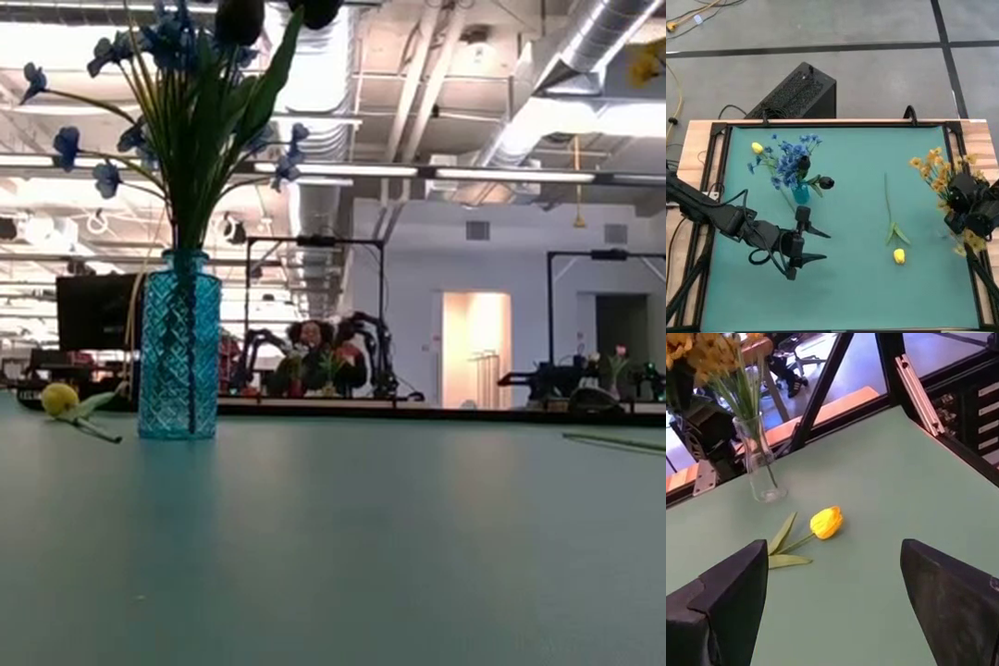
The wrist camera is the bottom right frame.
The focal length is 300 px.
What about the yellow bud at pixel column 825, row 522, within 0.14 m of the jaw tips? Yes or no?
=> no
